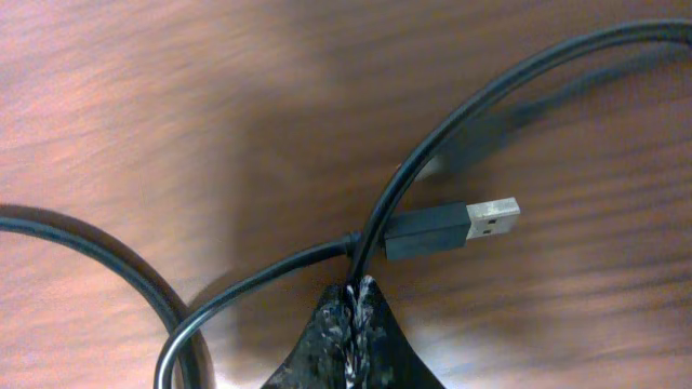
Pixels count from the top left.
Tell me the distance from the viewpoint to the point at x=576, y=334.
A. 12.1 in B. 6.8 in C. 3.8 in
C
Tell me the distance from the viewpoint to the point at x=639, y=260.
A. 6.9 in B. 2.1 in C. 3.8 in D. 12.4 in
C
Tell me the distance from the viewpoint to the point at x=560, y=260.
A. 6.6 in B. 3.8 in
B
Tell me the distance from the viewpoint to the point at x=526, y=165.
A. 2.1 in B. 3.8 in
B
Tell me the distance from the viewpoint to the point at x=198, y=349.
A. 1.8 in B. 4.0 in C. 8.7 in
B
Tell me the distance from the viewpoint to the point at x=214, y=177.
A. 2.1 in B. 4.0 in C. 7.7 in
B
